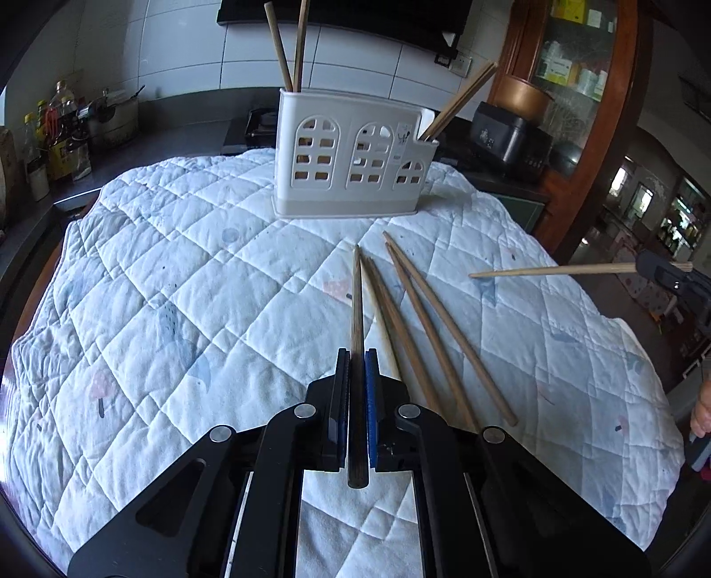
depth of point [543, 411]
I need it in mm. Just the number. 176
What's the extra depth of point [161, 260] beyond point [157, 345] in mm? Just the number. 59
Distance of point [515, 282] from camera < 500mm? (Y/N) Y
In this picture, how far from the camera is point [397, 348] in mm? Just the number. 200
